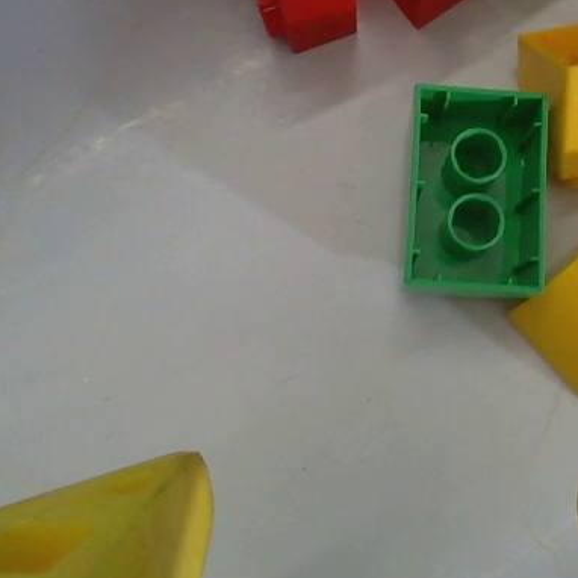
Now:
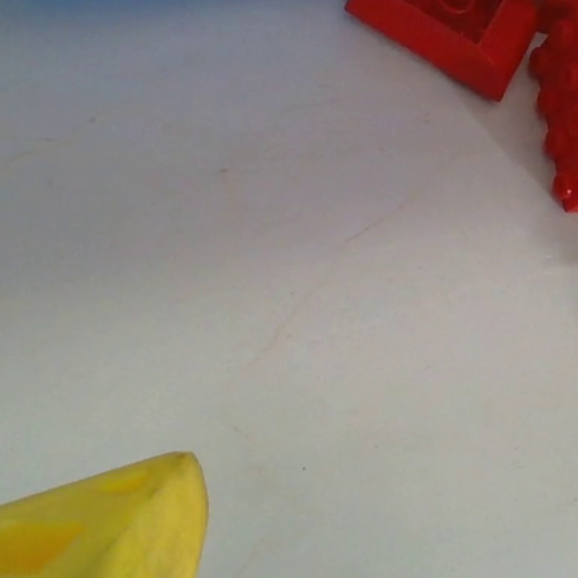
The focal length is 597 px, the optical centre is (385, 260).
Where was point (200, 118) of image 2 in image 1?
out of view
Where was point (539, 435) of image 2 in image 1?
[308, 331]
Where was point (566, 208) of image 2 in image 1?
[292, 46]
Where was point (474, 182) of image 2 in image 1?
[169, 52]
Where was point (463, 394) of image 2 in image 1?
[202, 308]
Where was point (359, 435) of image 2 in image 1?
[86, 386]
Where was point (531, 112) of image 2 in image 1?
out of view
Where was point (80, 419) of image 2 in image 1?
out of view
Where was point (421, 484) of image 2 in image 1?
[171, 423]
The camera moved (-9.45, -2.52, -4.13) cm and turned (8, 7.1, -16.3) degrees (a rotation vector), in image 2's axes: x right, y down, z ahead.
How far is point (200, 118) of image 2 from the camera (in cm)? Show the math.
Match in image 1: out of view, so can't triangulate
Depth ≈ 18.9 cm
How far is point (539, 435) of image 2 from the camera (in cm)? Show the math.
Match in image 1: (308, 331)
Lens distortion: small
Corrected for the turn = (308, 331) rotated by (-8, -7.1, 16.3) degrees = (199, 383)
Disparity in x = 199 - 539 = -340 px
Pixels from centre = 199 - 385 = -186 px
Depth = (focal length * move right - pixels from centre * move ahead) / disparity = (597 * (-9.45) - (-186) * (-4.13)) / (-340) = (-5641.65 - 768.18) / (-340) = -6409.83 / (-340) = 18.9 cm
